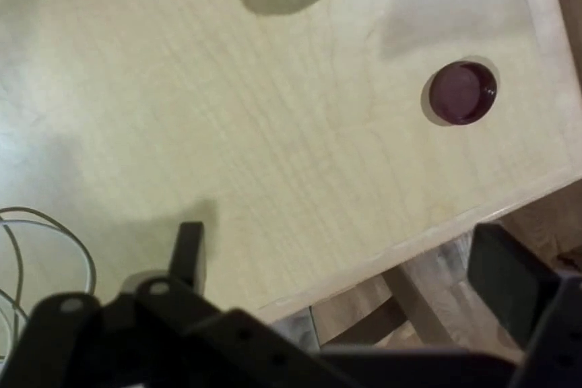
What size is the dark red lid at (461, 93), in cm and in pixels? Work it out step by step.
Physical size: about 4.4 cm
Endpoints: (428, 93), (496, 93)
Apparent size = 496 - 428 = 68 px
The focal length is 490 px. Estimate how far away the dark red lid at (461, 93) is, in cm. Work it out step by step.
Depth = focal length * physical size / apparent size = 490 * 4.4 / 68 = 31.7 cm
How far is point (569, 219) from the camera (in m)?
1.270
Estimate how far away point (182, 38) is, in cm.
30.4
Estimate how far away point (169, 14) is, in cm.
29.8
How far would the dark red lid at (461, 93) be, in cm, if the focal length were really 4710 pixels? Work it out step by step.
Depth = focal length * physical size / apparent size = 4710 * 4.4 / 68 = 304.8 cm
